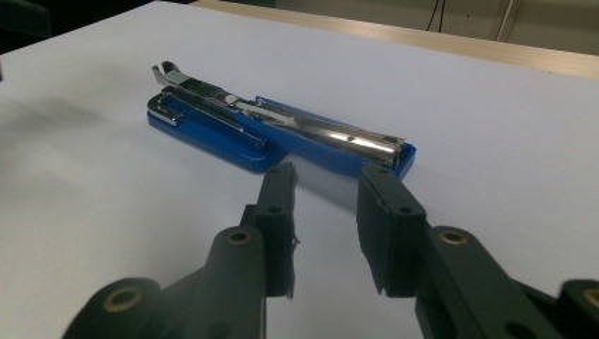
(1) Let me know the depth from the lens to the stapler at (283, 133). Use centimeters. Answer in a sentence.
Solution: The distance from the camera to the stapler at (283, 133) is 18.2 centimeters.
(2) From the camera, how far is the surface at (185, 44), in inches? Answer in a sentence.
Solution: Relative to the camera, the surface at (185, 44) sits at a depth of 15.0 inches.
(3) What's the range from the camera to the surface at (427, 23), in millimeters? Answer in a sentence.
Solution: The camera is separated from the surface at (427, 23) by 1277 millimeters.
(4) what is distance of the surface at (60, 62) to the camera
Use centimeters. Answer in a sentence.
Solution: The surface at (60, 62) sits 37.2 centimeters from the camera.
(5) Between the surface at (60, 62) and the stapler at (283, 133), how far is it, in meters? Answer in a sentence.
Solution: The real-world distance between the stapler at (283, 133) and the surface at (60, 62) is approximately 0.358 meters.
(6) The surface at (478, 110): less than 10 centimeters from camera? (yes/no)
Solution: no
